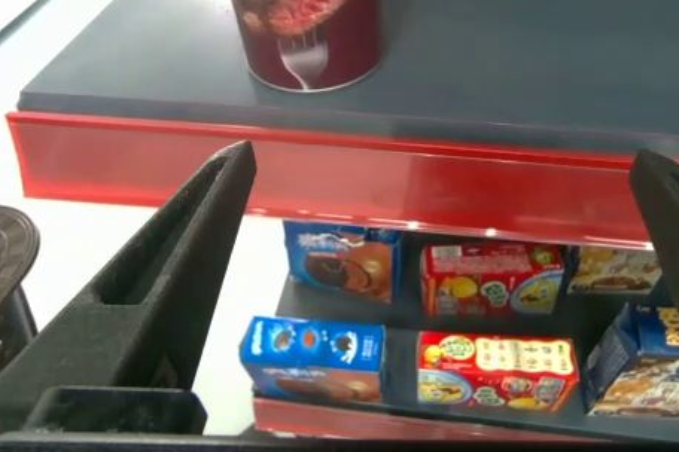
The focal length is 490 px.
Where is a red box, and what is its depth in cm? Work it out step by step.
Pixel: (490, 370)
Opposite edges: (418, 367), (578, 376)
Size in the image = √((578 - 418)² + (376 - 367)²) = 160 px
Physical size ≈ 15.7 cm
Depth = focal length · physical size / size in the image = 490 · 15.7 / 160 = 48.1 cm
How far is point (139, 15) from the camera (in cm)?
26.9
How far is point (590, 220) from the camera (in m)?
0.212
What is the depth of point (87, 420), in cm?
6.0
